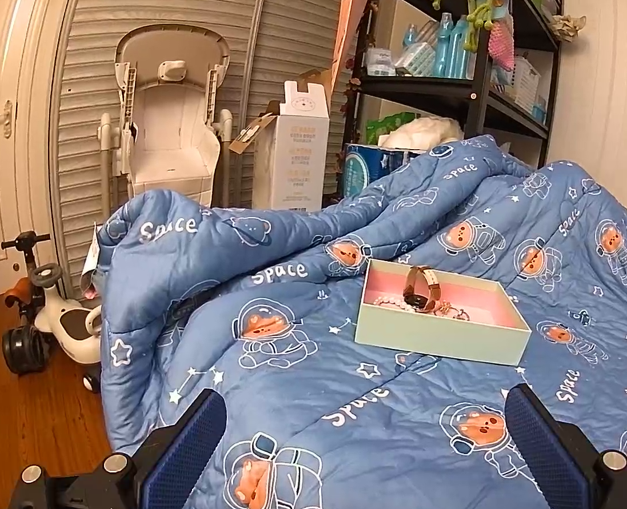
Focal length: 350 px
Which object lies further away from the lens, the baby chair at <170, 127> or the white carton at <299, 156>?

the baby chair

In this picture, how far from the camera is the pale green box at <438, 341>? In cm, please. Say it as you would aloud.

thirty-five centimetres

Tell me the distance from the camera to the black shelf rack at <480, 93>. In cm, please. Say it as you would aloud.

seventy-eight centimetres

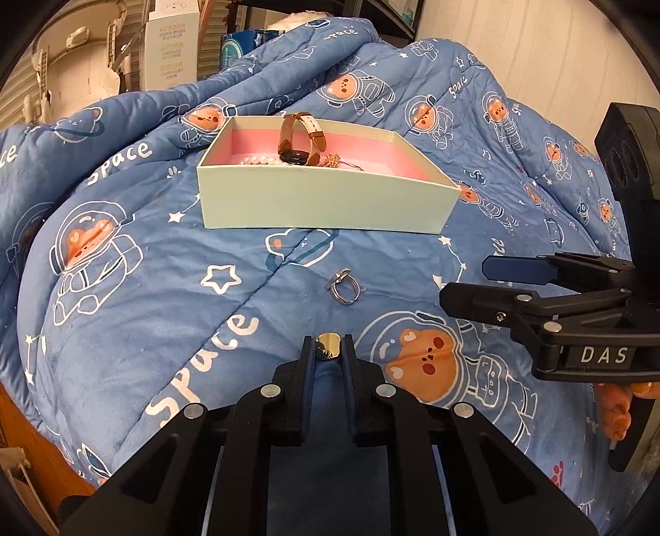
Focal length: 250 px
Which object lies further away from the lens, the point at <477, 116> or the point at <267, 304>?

the point at <477, 116>

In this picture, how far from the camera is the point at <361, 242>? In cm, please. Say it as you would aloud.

nineteen centimetres

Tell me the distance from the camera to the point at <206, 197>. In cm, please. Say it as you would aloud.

fifteen centimetres

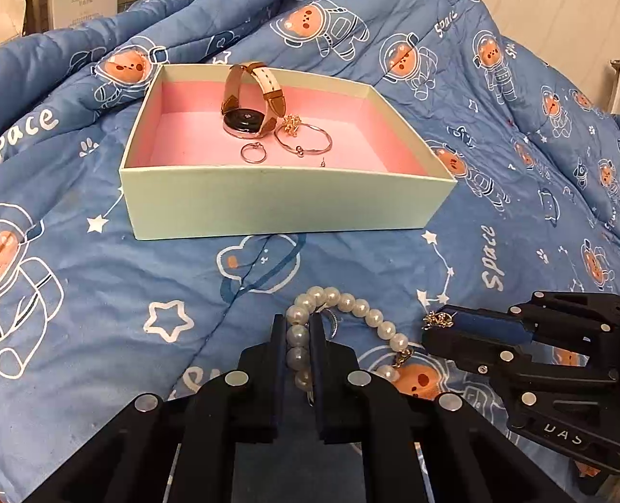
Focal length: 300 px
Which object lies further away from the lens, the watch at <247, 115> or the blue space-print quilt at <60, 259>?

the watch

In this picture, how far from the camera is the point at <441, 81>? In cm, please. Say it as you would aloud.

thirty-six centimetres

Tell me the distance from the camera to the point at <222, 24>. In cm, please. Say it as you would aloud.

twenty-two centimetres

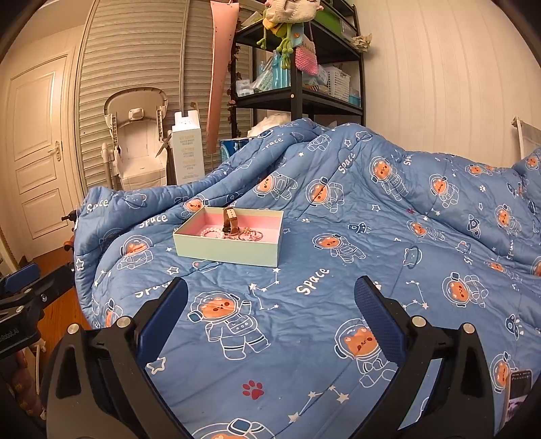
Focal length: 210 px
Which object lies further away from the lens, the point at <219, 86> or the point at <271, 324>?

the point at <219, 86>

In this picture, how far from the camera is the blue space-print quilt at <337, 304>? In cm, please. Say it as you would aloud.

twenty-seven centimetres

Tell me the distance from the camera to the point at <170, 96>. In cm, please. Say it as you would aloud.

one hundred thirty centimetres

